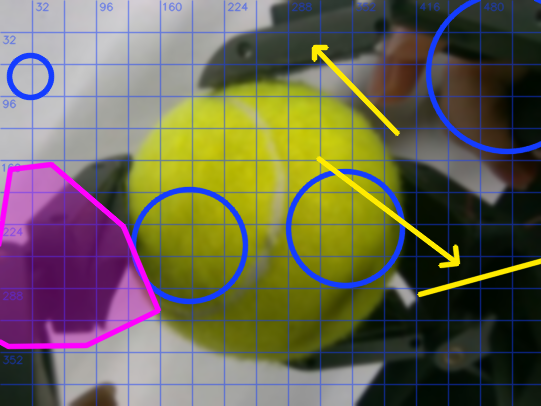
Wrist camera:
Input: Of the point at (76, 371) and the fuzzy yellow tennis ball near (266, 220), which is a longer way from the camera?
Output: The point at (76, 371) is the more distant one.
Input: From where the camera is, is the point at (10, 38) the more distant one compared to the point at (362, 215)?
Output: yes
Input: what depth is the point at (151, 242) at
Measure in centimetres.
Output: Roughly 8.1 centimetres from the viewpoint.
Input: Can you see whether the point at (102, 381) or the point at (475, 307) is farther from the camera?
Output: Looks like the point at (102, 381).
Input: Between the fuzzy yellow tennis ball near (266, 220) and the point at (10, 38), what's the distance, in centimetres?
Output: Just about 12.6 centimetres.
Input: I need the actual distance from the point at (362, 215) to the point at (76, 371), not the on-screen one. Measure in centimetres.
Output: Somewhere around 15.4 centimetres.
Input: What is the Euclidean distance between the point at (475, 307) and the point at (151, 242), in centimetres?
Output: They're about 7.2 centimetres apart.
